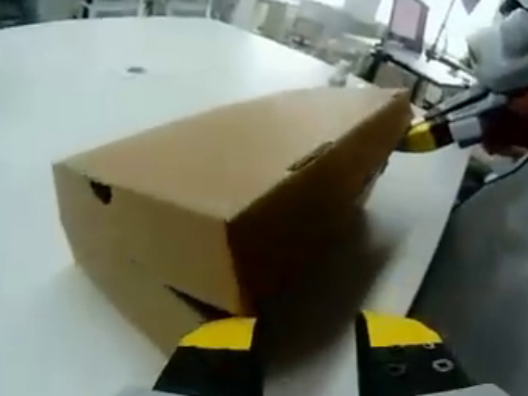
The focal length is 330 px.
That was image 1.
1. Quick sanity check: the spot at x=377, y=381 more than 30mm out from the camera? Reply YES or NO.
YES.
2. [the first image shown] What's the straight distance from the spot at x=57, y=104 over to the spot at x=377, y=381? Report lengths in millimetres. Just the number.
518
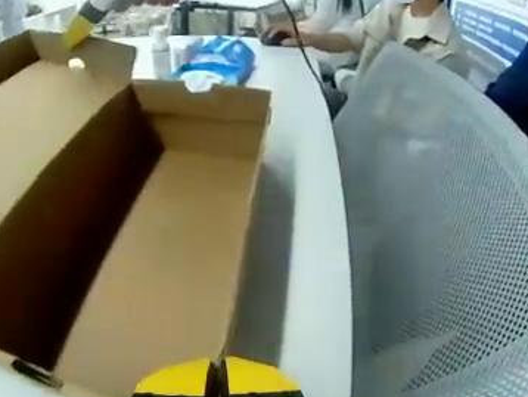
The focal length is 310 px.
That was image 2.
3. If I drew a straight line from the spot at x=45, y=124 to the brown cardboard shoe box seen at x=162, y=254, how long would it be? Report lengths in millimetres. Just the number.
150
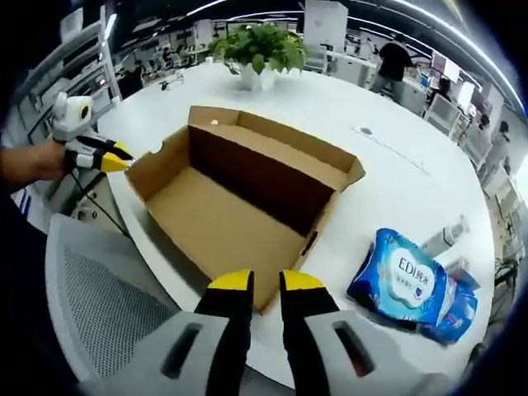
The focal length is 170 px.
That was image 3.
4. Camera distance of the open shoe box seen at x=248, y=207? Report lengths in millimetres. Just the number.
281
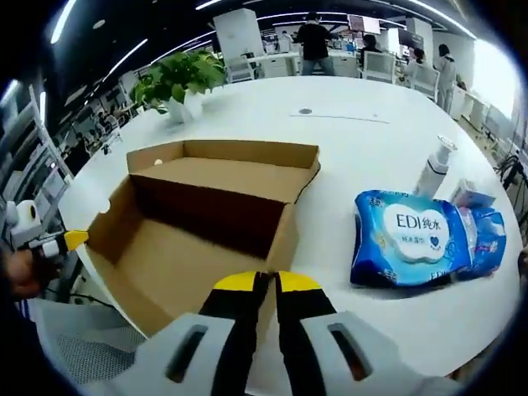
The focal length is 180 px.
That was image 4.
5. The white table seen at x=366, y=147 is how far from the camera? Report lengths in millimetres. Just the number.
309
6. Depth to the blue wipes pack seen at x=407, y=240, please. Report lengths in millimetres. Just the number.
143
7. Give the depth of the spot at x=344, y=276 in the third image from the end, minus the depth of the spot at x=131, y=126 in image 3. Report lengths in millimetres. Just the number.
-283
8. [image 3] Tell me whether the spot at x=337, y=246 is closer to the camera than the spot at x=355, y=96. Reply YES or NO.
YES.
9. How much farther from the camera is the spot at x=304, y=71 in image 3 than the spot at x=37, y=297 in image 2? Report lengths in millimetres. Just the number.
733
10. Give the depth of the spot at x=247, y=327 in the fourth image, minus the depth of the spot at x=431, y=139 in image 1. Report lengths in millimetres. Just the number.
-228
